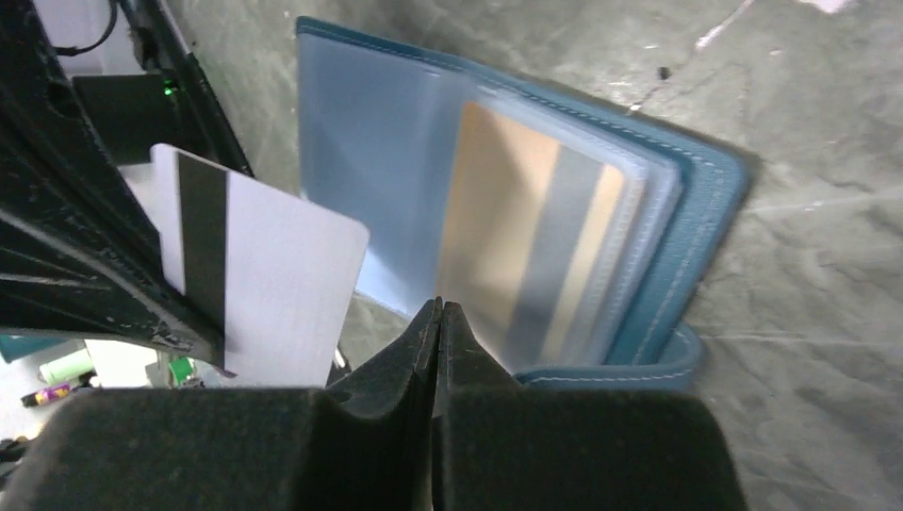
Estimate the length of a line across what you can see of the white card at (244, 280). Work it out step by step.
Real size ≈ 5.4 cm
Endpoints: (162, 255), (345, 311)
Size in the image = √((345 − 162)² + (311 − 255)²) = 191 px
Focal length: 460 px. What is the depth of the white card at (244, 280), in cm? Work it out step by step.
Depth = focal length × real size ÷ size in the image = 460 × 5.4 ÷ 191 = 13.0 cm
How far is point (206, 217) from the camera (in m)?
0.118
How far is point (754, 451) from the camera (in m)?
0.109
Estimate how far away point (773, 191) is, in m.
0.092
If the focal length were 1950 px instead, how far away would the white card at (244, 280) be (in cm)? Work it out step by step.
Depth = focal length × real size ÷ size in the image = 1950 × 5.4 ÷ 191 = 55.1 cm
